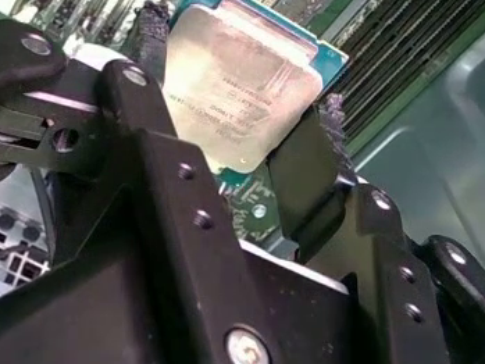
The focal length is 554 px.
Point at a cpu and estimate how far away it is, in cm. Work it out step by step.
Pixel: (235, 95)
Endpoints: (166, 39), (297, 122)
Apparent size = sqrt((297 - 166)^2 + (122 - 39)^2) = 155 px
Real size ≈ 4.2 cm
Distance = focal length * real size / apparent size = 554 * 4.2 / 155 = 15.0 cm
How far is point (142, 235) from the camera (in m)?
0.078
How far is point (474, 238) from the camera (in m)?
0.195
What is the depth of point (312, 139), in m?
0.143
